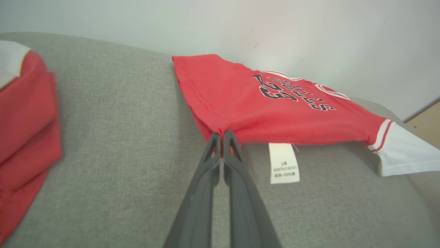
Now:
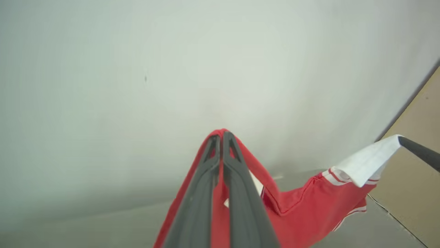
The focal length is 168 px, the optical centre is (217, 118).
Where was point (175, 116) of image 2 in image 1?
out of view
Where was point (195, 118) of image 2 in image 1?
out of view
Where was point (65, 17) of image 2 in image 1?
out of view
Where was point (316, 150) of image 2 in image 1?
[354, 78]
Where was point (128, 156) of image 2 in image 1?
[161, 19]
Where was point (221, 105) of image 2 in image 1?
out of view
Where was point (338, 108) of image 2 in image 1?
[394, 25]
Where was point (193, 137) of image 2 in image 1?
[232, 12]
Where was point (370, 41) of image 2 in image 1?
out of view
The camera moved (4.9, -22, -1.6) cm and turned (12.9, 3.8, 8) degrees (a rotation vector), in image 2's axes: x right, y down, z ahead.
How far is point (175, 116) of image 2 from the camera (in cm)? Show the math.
Same point in image 1: out of view, so can't triangulate
Depth by eye ≈ 42.1 cm
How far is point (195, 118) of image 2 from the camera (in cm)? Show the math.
Same point in image 1: out of view, so can't triangulate
Depth by eye ≈ 44.2 cm
